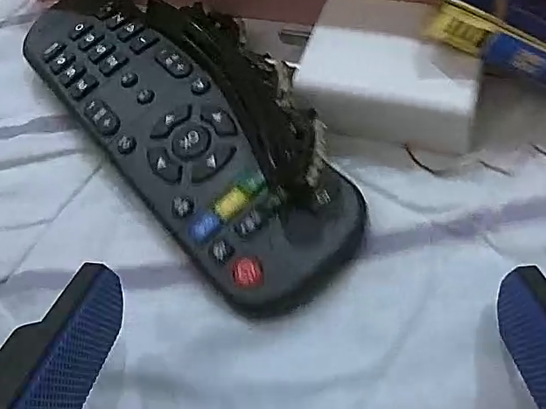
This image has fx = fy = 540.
Would pulling the black remote toward the white charger block at (372, 77) mean dragging it to the left in the image?
no

For someone behind the camera facing the same way, is the black remote on their left-hand side?
yes

